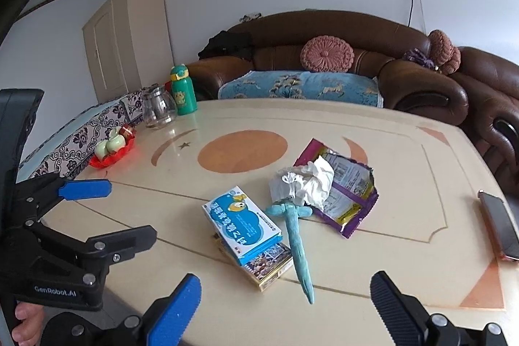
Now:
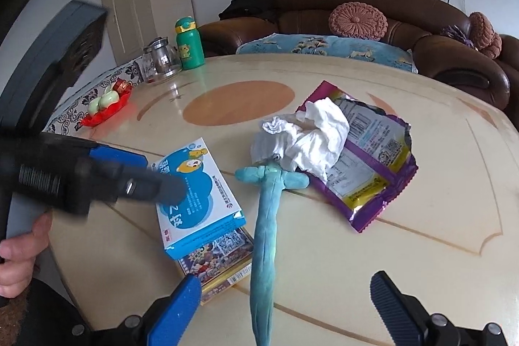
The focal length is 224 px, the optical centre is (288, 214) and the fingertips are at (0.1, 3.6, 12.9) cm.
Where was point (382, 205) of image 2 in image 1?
[359, 220]
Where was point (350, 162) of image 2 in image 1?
[336, 196]
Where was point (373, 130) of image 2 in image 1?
[349, 174]
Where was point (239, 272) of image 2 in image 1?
[283, 268]
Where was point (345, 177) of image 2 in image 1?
[334, 206]
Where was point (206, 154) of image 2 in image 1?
[246, 198]
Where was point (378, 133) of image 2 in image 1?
[352, 176]
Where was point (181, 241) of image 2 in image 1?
[248, 252]
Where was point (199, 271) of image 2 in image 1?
[260, 269]
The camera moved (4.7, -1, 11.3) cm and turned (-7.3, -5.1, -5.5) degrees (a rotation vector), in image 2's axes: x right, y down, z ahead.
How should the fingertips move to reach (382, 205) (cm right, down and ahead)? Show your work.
In image 1: (359, 220)
Lens distortion: small
With the camera's turn undone = (359, 220) rotated by (7.3, 5.1, 5.5) degrees = (382, 199)
Disparity in y = 199 − 205 = -6 px, too small to triangulate
Estimated depth ≈ 17.4 cm
Right of the camera ≈ 7.9 cm
Down from the camera ≈ -0.8 cm
From the fingertips = (right, down, depth) − fingertips = (7.9, -0.8, 17.4) − (0.1, 3.6, 12.9) = (7.8, -4.4, 4.5) cm
Is that point where the fingertips would close? no
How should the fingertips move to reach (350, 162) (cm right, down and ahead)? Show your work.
In image 1: (336, 196)
Lens distortion: small
With the camera's turn undone = (336, 196) rotated by (7.3, 5.1, 5.5) degrees = (361, 172)
Disparity in x = 361 − 350 = 11 px
Pixels from centre = 361 − 288 = 73 px
Depth = (focal length × move right − pixels from centre × move ahead) ÷ disparity = (224 × 4.7 − 73 × 11.3) ÷ 11 = (1052.8 − 824.9) ÷ 11 = 227.9 ÷ 11 = 20.7 cm
Right of the camera ≈ 6.1 cm
Down from the camera ≈ -5.0 cm
From the fingertips = (right, down, depth) − fingertips = (6.1, -5.0, 20.7) − (0.1, 3.6, 12.9) = (6.0, -8.6, 7.8) cm
Is that point where the fingertips would close? no
